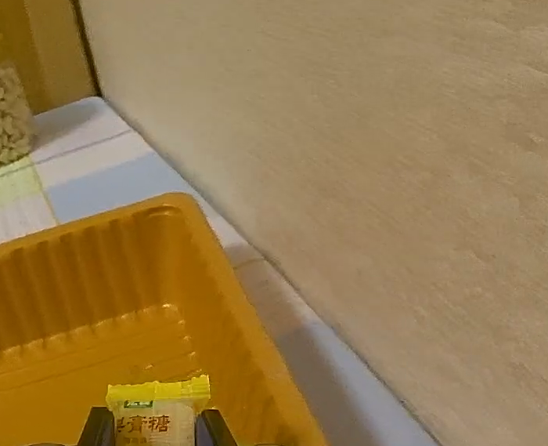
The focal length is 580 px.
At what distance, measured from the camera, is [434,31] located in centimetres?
19.4

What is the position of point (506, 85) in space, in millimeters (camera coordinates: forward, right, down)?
(174, 76, -44)

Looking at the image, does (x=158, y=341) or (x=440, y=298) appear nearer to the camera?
(x=440, y=298)

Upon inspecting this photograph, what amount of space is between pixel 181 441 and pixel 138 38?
1.485 ft

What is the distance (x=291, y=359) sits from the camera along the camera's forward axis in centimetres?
33.4

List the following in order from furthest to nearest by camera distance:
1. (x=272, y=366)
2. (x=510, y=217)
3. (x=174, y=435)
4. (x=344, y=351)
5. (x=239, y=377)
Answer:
(x=344, y=351) → (x=239, y=377) → (x=272, y=366) → (x=510, y=217) → (x=174, y=435)

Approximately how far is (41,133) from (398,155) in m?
0.533

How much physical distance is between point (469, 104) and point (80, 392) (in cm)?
25.9

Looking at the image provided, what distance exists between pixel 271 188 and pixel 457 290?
0.539ft

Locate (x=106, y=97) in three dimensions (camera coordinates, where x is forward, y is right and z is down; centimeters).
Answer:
(72.4, -20.9, -16.4)

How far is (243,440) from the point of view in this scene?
0.265 metres

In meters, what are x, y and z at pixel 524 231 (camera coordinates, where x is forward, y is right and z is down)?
(0.188, 0.087, 0.001)

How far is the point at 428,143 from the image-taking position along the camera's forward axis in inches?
8.67

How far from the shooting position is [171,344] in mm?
344

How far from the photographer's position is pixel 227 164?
0.426m

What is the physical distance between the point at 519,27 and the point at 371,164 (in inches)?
4.34

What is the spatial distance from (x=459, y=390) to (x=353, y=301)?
87 millimetres

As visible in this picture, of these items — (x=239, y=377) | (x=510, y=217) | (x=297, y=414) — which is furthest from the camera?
(x=239, y=377)

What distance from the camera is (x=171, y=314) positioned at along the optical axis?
366mm

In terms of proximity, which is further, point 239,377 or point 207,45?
point 207,45

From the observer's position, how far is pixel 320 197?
31.6cm

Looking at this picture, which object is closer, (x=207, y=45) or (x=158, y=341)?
(x=158, y=341)

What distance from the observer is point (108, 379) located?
32.4 centimetres
